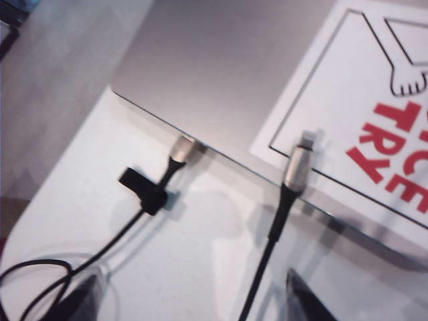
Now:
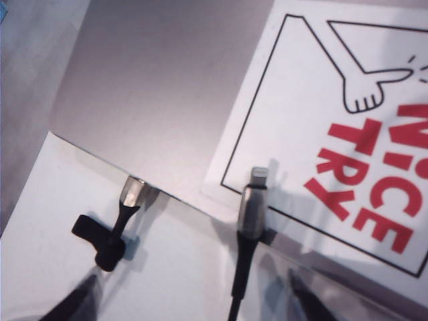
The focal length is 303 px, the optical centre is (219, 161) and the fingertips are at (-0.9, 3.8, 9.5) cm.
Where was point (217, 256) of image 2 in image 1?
[251, 213]
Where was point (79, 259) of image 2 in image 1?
[121, 206]
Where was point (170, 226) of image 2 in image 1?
[211, 184]
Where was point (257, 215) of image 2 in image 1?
[302, 171]
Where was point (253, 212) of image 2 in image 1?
[299, 169]
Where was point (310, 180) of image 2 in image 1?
[352, 148]
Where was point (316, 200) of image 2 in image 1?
[355, 166]
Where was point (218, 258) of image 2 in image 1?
[252, 214]
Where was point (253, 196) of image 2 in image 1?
[301, 155]
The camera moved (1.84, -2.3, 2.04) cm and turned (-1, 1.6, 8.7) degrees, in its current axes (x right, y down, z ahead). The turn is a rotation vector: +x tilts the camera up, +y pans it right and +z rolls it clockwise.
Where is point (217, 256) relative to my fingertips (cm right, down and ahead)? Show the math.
Same point in image 1: (251, 213)
Lens distortion: small
Without the rotation = (251, 213) rotated by (1, -1.6, -8.7) degrees = (249, 203)
Parallax in y = 203 - 256 = -53 px
Pixels from centre = 203 - 161 = 42 px
Depth = (focal length · move down - pixels from centre · move ahead) / parallax = (303 · (-2.3) - 42 · 2.04) / (-53) = (-696.9 - 85.68) / (-53) = -782.58 / (-53) = 14.8 cm
Right of the camera = (x - centre x) · depth / focal length = (217 - 219) · 14.8 / 303 = -0.1 cm
Down from the camera = (y - centre y) · depth / focal length = (256 - 161) · 14.8 / 303 = 4.6 cm
Offset = (right, down, depth) - fingertips = (-0.1, 4.6, 14.8) - (-0.9, 3.8, 9.5) = (0.8, 0.8, 5.3) cm
Between the fingers? no
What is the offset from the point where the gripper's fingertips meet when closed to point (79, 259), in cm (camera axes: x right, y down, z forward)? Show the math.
Same point in image 1: (121, 206)
Lens distortion: small
Without the rotation = (121, 206) rotated by (1, -1.6, -8.7) degrees = (120, 216)
Parallax in y = 216 - 259 = -43 px
Pixels from centre = 216 - 161 = 55 px
Depth = (focal length · move down - pixels from centre · move ahead) / parallax = (303 · (-2.3) - 55 · 2.04) / (-43) = (-696.9 - 112.2) / (-43) = -809.1 / (-43) = 18.8 cm
Right of the camera = (x - centre x) · depth / focal length = (79 - 219) · 18.8 / 303 = -8.7 cm
Down from the camera = (y - centre y) · depth / focal length = (259 - 161) · 18.8 / 303 = 6.1 cm
Offset = (right, down, depth) - fingertips = (-8.7, 6.1, 18.8) - (-0.9, 3.8, 9.5) = (-7.8, 2.3, 9.3) cm
Between the fingers? no
